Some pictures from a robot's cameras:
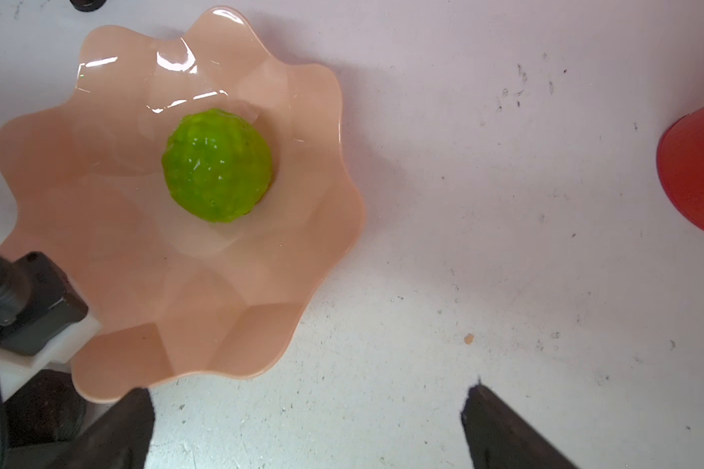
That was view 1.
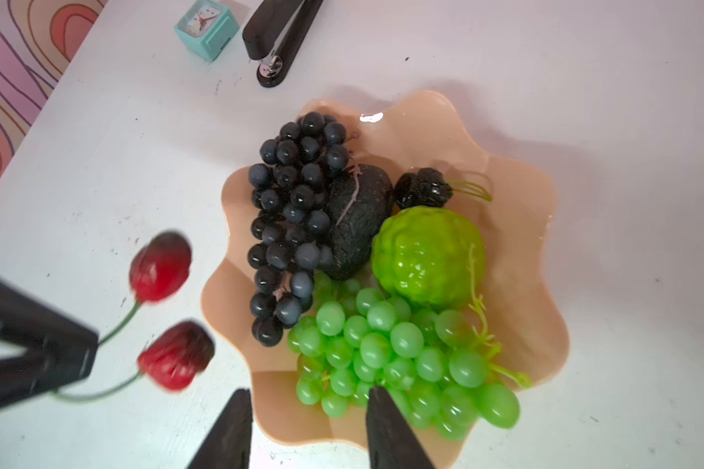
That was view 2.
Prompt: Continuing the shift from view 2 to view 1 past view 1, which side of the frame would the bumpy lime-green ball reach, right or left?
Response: left

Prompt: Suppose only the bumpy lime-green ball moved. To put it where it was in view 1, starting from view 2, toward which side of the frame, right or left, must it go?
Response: left

